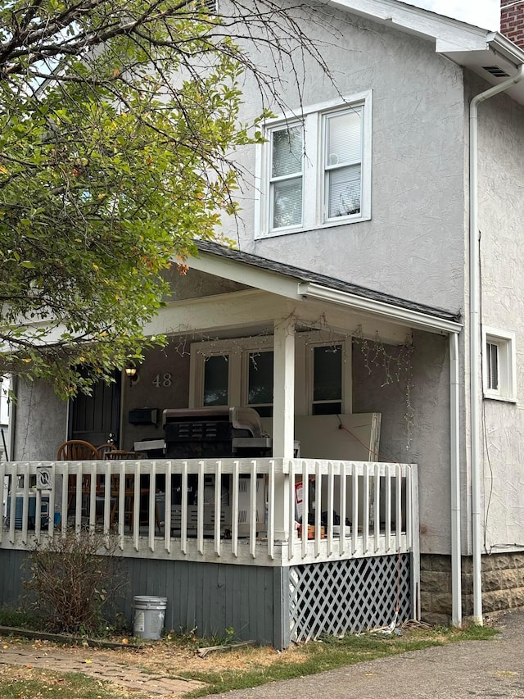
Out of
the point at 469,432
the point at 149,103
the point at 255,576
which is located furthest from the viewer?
the point at 469,432

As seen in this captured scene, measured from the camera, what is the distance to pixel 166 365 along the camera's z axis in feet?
41.0

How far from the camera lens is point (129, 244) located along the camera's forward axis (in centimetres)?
665

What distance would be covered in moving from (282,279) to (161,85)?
2519mm

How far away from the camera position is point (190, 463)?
8.97m

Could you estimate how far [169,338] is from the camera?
11.1 meters

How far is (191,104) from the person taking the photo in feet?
21.9

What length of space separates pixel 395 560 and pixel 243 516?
1838mm

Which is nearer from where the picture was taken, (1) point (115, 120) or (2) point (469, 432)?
(1) point (115, 120)

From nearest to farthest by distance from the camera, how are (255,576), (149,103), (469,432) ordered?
(149,103)
(255,576)
(469,432)

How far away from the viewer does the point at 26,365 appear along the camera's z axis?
35.9 feet

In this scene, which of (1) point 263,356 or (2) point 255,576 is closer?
(2) point 255,576

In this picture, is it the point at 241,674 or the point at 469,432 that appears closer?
the point at 241,674

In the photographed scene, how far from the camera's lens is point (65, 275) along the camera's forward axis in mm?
6848

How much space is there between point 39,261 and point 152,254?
32.1 inches

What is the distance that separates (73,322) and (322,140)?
18.7 feet

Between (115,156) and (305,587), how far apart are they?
4.31 m

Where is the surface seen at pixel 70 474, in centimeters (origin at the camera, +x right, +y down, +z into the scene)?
(-210, 137, 1002)

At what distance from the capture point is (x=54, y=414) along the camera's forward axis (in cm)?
1355

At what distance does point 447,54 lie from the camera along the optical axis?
10289 millimetres

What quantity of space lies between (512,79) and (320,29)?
3.08 m

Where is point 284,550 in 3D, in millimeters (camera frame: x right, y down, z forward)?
(203, 1807, 8227)

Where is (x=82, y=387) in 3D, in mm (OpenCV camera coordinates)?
(-1470, 308, 7469)
